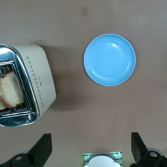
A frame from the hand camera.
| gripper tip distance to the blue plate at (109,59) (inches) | 15.8 |
